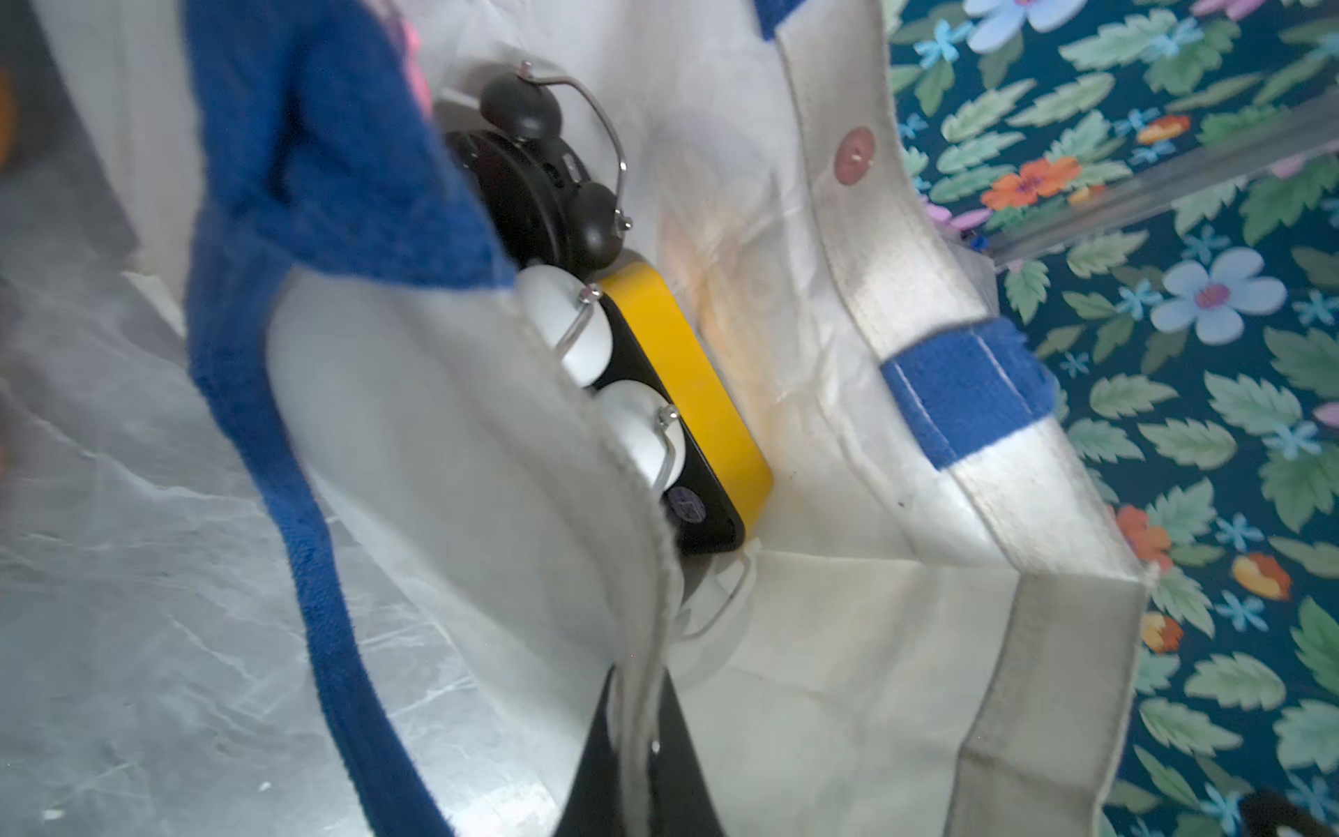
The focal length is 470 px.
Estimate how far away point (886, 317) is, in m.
0.171
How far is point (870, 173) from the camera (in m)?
0.157
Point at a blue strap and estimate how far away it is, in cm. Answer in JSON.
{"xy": [969, 385], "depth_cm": 16.2}
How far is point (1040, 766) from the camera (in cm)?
13.2
